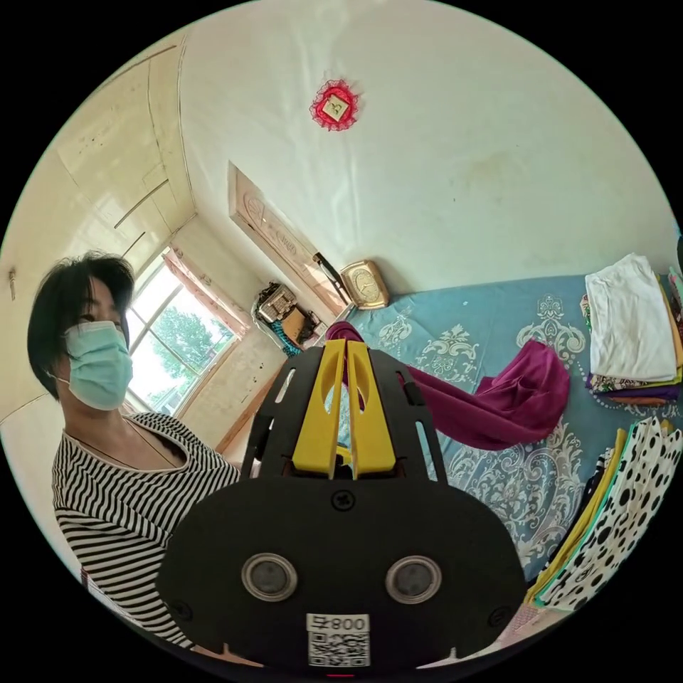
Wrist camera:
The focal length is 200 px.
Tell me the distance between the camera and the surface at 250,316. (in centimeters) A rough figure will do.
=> approximately 369 cm
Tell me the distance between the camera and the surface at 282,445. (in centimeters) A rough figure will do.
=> approximately 6 cm
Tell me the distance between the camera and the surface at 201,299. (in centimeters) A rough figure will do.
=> approximately 323 cm
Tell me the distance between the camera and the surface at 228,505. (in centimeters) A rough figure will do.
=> approximately 4 cm
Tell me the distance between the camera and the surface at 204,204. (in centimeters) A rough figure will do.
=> approximately 242 cm
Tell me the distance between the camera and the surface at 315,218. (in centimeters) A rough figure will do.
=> approximately 140 cm
